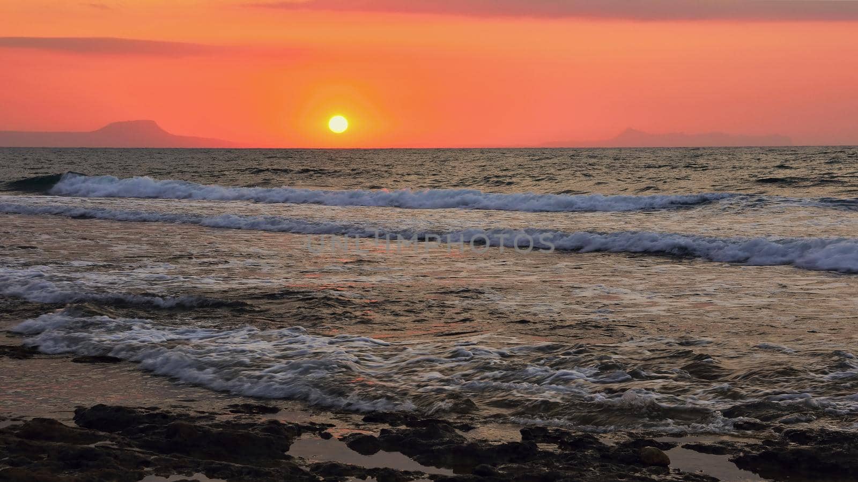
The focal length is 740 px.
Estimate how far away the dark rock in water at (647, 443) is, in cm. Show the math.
Endpoints: (619, 443), (676, 445)
Real span ≈ 35.8 cm
Apparent span = √((676 − 619)² + (445 − 443)²) = 57 px
Distance = focal length × real span / apparent span = 740 × 35.8 / 57 = 464.8 cm
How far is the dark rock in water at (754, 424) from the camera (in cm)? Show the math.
Endpoints: (732, 424), (771, 425)
Real span ≈ 25.4 cm
Apparent span = √((771 − 732)² + (425 − 424)²) = 39 px
Distance = focal length × real span / apparent span = 740 × 25.4 / 39 = 481.9 cm
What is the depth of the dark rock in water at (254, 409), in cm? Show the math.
Endpoints: (228, 407), (280, 410)
Real span ≈ 38.3 cm
Apparent span = √((280 − 228)² + (410 − 407)²) = 52 px
Distance = focal length × real span / apparent span = 740 × 38.3 / 52 = 545.0 cm
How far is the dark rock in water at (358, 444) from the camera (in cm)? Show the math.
Endpoints: (340, 439), (381, 446)
Real span ≈ 26.0 cm
Apparent span = √((381 − 340)² + (446 − 439)²) = 42 px
Distance = focal length × real span / apparent span = 740 × 26.0 / 42 = 458.1 cm
